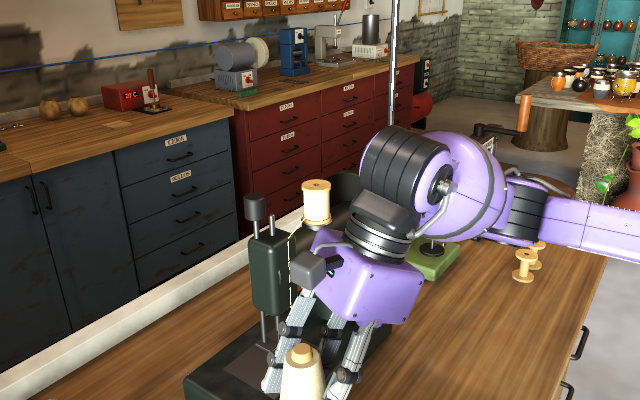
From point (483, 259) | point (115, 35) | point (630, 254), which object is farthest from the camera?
point (115, 35)

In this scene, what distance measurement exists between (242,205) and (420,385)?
86.77 inches

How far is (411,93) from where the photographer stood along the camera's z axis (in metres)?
4.127

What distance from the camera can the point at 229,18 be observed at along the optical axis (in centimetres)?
292.7

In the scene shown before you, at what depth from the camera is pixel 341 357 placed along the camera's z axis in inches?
29.63

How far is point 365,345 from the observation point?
0.464 metres

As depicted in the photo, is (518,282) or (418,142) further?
(518,282)

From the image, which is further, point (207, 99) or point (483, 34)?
point (483, 34)

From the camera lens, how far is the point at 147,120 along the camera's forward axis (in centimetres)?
225.2

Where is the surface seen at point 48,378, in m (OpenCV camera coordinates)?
(-0.422, 0.277, 0.770)

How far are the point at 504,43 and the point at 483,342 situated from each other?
5.922m

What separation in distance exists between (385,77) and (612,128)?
154.9 centimetres

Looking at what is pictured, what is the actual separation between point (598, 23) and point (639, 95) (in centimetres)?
198.4

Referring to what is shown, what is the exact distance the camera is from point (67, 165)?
6.164 feet

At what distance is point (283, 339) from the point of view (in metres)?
0.505

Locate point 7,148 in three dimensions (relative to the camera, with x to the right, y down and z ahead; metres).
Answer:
(-1.195, -0.197, 1.896)

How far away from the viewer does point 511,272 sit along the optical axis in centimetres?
105.4

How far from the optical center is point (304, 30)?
320.4cm

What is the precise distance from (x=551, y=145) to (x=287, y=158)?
2.690m

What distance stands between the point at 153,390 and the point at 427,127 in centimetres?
477.2

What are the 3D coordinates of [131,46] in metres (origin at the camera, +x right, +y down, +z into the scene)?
(-1.024, -0.834, 2.693)

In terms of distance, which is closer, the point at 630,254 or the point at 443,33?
the point at 630,254

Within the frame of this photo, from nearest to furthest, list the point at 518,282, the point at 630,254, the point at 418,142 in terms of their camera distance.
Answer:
the point at 418,142, the point at 630,254, the point at 518,282
